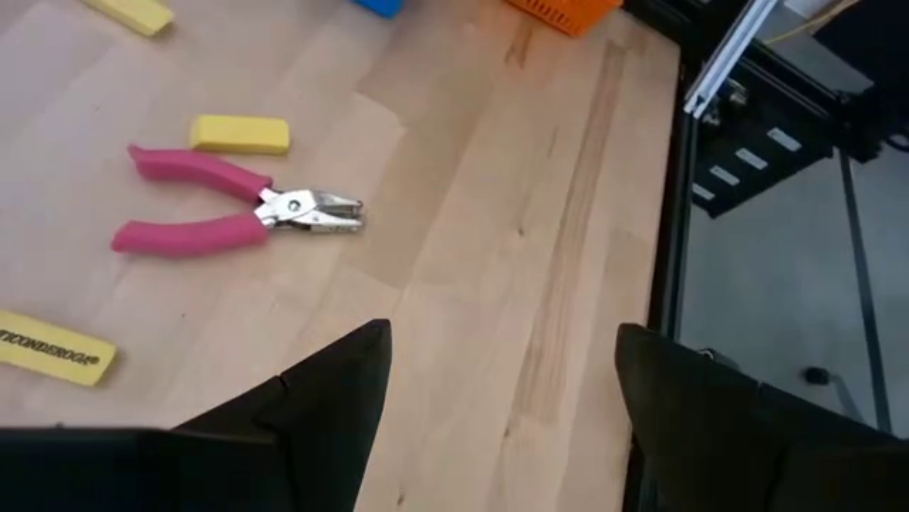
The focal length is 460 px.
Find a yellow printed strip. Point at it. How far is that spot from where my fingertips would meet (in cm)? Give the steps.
Where the fingertips would meet: at (501, 341), depth ≈ 11.0 cm
Yellow printed strip: at (54, 349), depth ≈ 21.9 cm
Ahead = object depth - fingertip depth = 21.9 - 11.0 = 10.9 cm
Right of the fingertips ≈ -20.5 cm
Down from the fingertips ≈ 2.3 cm
Total distance = √(ahead² + right² + down²) = √(10.9² + (-20.5)² + 2.3²) = 23.3 cm
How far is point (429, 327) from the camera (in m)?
0.302
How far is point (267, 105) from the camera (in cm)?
32.1
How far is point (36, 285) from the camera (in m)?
0.233
